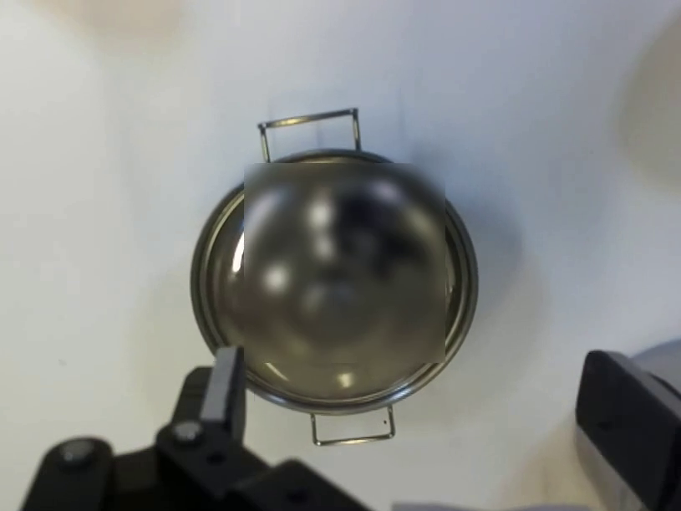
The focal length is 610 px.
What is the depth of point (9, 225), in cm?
25.3
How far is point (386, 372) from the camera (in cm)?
21.1
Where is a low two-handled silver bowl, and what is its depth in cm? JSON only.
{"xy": [332, 273], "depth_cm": 19.4}
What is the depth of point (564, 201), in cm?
22.8
